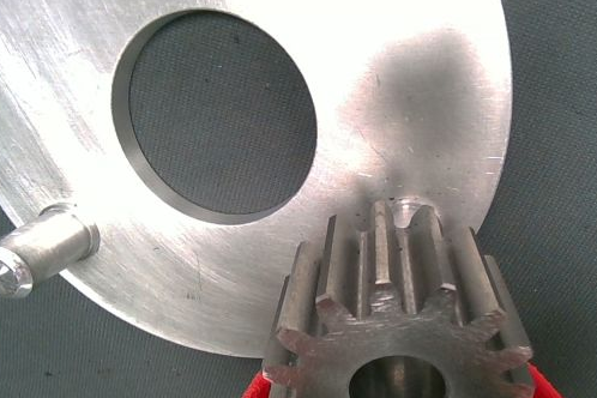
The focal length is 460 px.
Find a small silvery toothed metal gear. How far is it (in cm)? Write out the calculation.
Position in the image: (398, 351)
Opposite edges: (279, 307), (526, 369)
Size in pixels = sqrt((526 - 279)^2 + (369 - 307)^2) = 255 px
True size: about 4.0 cm
Distance = focal length * true size / size in pixels = 460 * 4.0 / 255 = 7.2 cm
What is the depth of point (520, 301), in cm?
12.5
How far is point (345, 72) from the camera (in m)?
0.098
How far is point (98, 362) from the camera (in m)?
0.155
